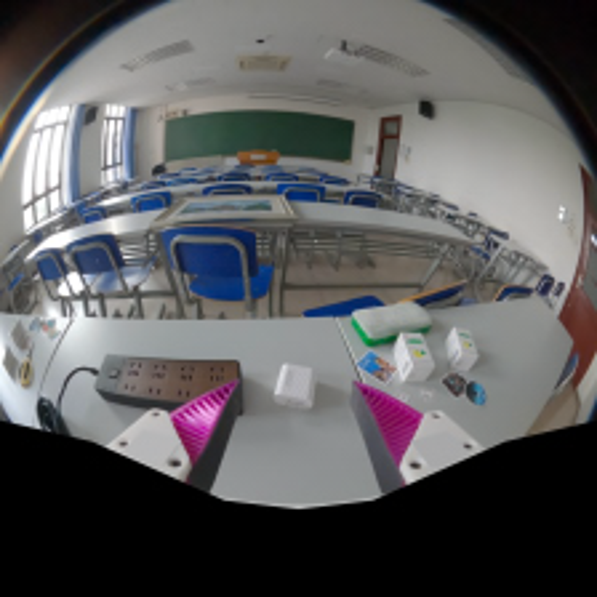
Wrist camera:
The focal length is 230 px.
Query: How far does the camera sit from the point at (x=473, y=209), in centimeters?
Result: 295.1 centimeters
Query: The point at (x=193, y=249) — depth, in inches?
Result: 30.5 inches
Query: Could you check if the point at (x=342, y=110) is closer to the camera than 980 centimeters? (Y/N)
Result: Y
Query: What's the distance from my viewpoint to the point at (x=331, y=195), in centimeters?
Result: 192.4 centimeters
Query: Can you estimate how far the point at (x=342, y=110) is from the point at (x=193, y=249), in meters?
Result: 7.197 meters
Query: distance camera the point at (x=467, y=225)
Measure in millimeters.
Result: 2665 millimeters
